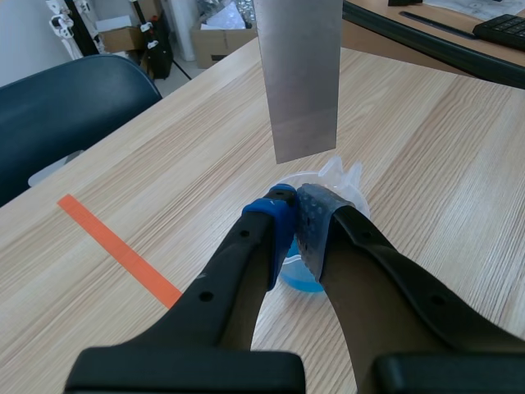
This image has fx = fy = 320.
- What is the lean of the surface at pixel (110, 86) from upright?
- ~34 deg.
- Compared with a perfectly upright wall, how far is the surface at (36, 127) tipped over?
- ~24 deg.
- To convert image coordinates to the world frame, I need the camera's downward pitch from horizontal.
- ~49 deg.
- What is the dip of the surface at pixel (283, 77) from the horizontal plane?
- ~89 deg.
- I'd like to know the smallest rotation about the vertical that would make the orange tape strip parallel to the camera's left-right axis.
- ~40 deg.
